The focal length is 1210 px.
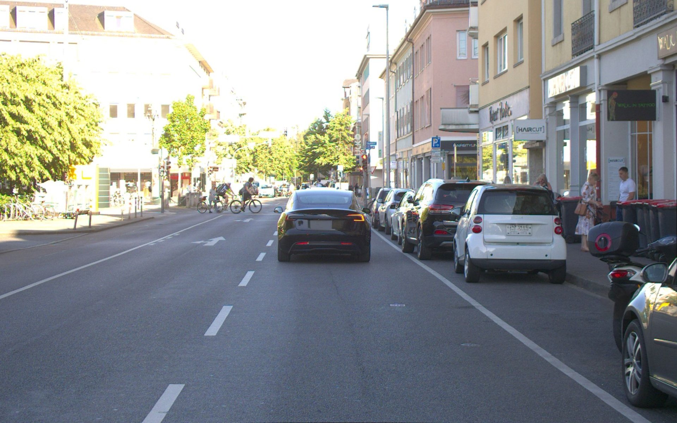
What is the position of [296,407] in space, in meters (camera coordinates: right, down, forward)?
(-0.27, 1.37, 8.30)

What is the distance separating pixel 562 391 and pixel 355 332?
3.90 metres

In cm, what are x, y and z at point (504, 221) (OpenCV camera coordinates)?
(262, 22, 1882)

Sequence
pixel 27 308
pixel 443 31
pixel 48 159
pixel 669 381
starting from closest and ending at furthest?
pixel 669 381, pixel 27 308, pixel 48 159, pixel 443 31

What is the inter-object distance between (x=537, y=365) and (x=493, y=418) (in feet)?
8.60

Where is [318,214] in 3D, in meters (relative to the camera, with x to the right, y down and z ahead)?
(-0.33, 0.13, 23.02)

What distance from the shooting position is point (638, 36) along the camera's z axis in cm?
2510

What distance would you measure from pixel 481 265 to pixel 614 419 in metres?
10.9

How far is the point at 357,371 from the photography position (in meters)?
9.99

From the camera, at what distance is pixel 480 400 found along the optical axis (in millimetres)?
8806

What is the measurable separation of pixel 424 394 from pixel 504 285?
9.85m

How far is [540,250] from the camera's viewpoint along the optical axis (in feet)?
61.6

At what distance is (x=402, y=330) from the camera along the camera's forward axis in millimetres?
12823

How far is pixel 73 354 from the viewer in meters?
10.7

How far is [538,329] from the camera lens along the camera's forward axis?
13160mm

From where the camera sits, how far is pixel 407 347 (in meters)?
11.7

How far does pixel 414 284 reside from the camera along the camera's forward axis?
734 inches

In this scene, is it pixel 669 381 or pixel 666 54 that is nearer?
pixel 669 381

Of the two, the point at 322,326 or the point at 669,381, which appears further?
the point at 322,326

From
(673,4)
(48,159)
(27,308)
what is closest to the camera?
(27,308)

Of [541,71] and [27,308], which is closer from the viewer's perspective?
[27,308]

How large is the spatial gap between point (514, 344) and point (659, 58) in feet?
45.1

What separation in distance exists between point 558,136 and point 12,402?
27.6 metres
